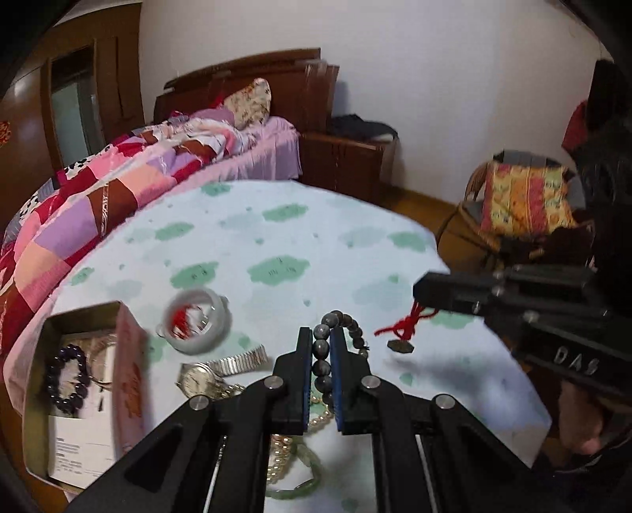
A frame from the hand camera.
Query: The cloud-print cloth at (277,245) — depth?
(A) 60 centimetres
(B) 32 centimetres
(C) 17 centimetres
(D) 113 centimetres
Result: (B)
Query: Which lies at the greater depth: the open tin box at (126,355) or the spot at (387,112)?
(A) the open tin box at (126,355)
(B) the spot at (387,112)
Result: (B)
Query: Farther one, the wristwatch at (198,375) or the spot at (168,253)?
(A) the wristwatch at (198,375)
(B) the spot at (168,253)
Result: (B)
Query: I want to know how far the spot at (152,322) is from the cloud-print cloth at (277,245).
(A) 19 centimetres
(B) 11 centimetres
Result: (A)
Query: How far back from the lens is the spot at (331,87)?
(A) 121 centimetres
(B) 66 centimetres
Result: (A)
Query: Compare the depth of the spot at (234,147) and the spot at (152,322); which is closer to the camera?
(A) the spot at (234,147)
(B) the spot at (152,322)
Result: (B)
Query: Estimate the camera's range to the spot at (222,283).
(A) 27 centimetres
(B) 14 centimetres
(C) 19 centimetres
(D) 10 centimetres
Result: (A)
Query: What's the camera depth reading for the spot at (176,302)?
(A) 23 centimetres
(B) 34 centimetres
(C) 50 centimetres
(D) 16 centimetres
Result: (A)
